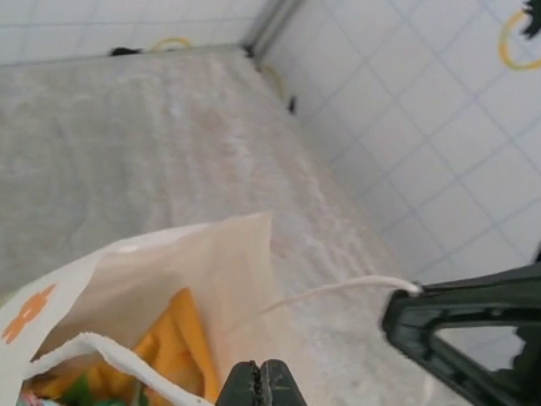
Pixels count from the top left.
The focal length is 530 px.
(1) In this photo, does the spot at pixel (364, 127) lie less than 30 cm from the point the shot was taken from? Answer yes or no.
Solution: no
(2) Farther one, the spot at pixel (522, 239) or the spot at pixel (338, 149)?
Solution: the spot at pixel (338, 149)
(3) What is the distance between the camera and the spot at pixel (537, 311)?
Solution: 16.3 cm
(4) Check which of the spot at pixel (457, 240) and the spot at pixel (255, 395) is farther from the camera.
Solution: the spot at pixel (457, 240)
(5) Please tell me the depth of the spot at pixel (336, 156) as seen from the camera.
Solution: 84.2 cm
(6) What's the straight distance from the spot at pixel (336, 156) over to the spot at pixel (522, 239)?
Solution: 29.7 cm
